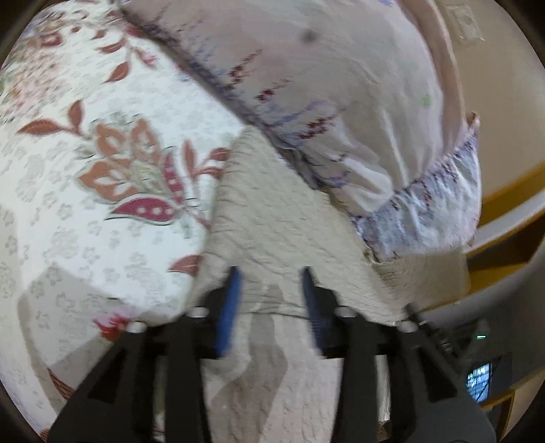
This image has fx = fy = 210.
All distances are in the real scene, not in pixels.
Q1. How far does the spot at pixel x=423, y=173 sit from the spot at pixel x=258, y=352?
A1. About 399 mm

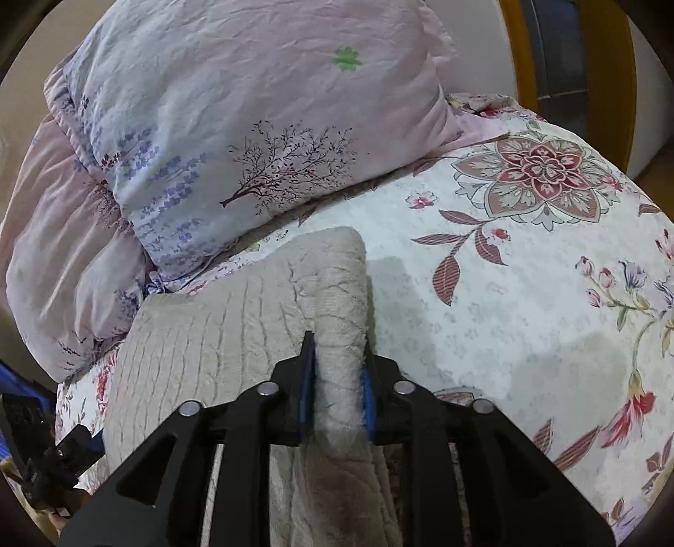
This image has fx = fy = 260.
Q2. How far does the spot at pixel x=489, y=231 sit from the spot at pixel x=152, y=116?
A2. About 309 mm

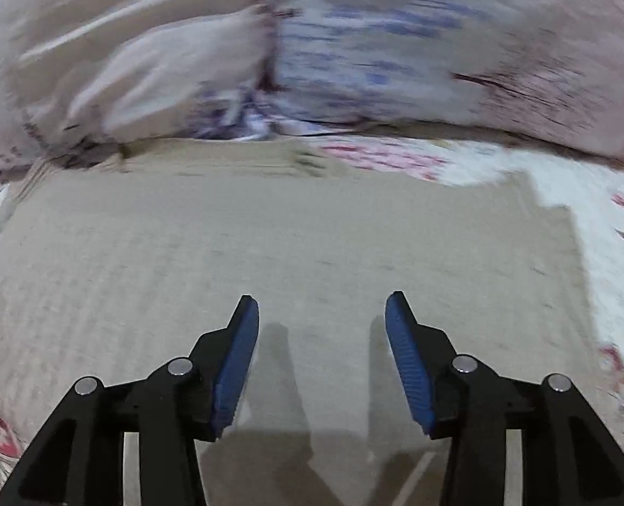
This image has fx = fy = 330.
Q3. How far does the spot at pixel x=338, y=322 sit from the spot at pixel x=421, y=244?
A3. About 63 mm

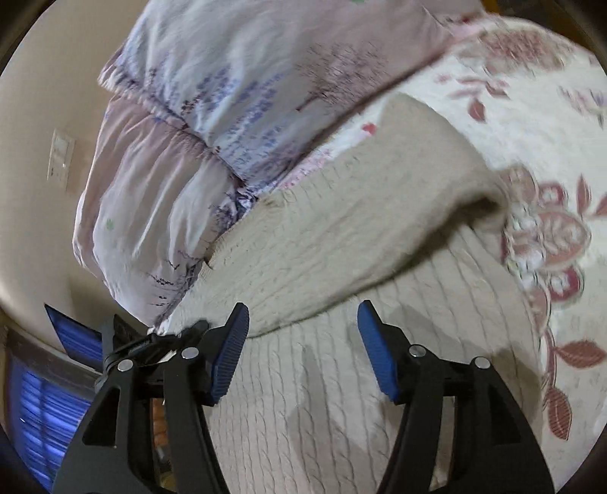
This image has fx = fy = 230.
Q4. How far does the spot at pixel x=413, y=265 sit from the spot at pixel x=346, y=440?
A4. About 144 mm

